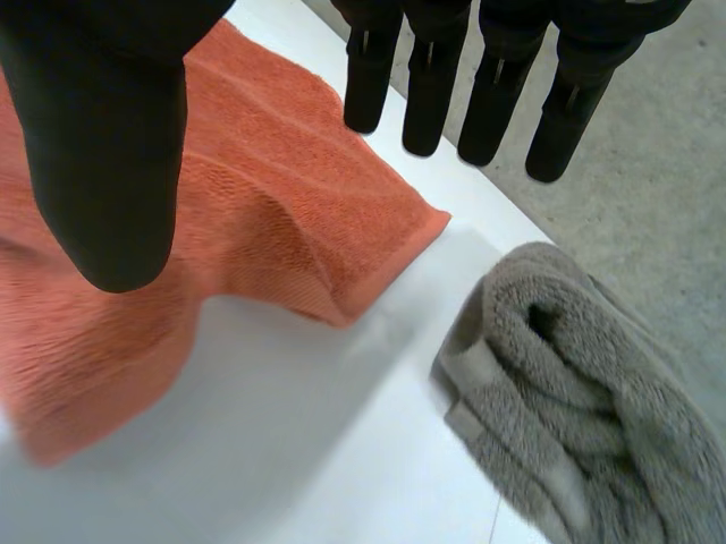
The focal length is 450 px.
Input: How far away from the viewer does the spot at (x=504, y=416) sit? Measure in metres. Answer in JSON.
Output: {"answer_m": 0.224}
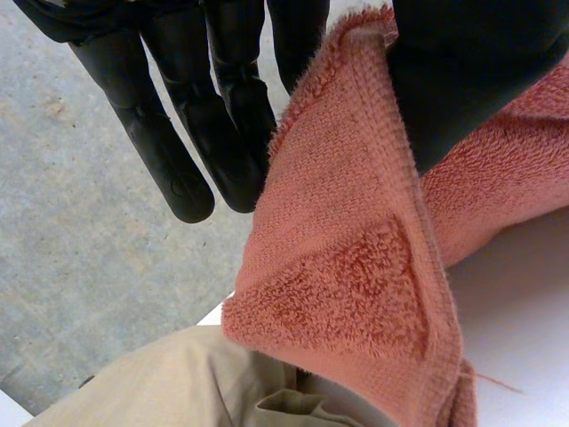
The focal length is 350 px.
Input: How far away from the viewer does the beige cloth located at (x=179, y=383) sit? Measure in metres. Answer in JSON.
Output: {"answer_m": 0.231}
